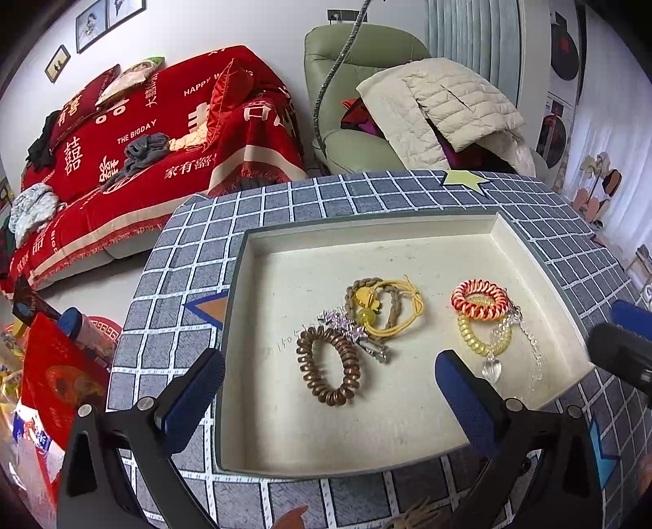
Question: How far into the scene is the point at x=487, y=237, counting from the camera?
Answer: Somewhere near 10.4 inches.

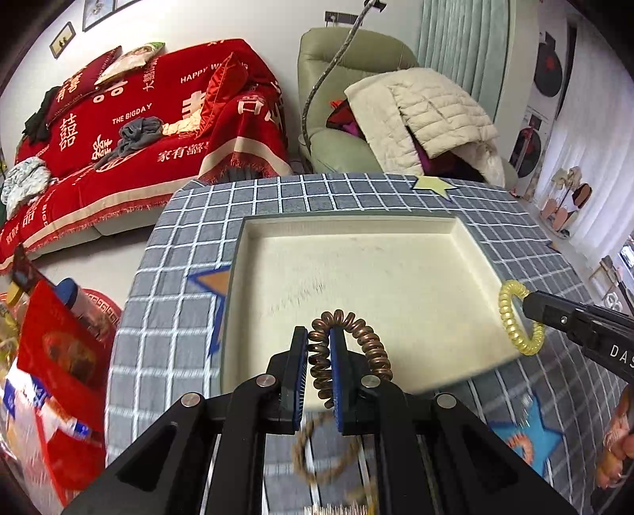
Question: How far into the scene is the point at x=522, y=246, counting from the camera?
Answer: Somewhere near 12.9 inches.

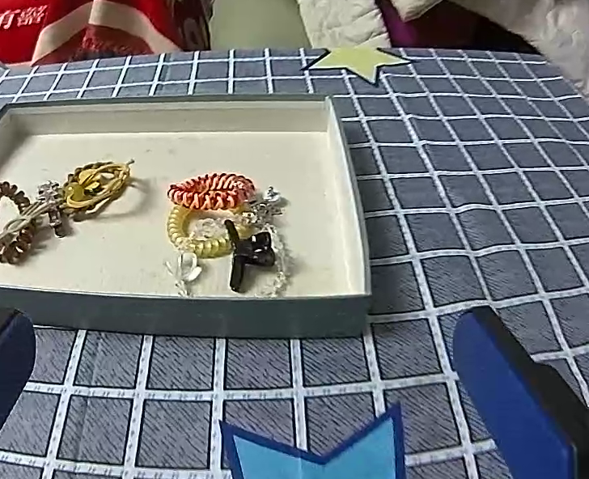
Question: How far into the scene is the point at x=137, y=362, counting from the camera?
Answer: Somewhere near 9.8 inches.

